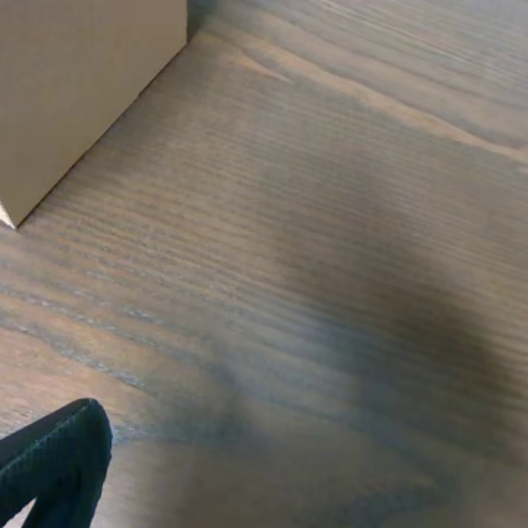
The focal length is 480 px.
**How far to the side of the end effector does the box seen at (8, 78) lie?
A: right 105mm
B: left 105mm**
B

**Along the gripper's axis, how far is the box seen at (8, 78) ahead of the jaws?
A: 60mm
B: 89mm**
B

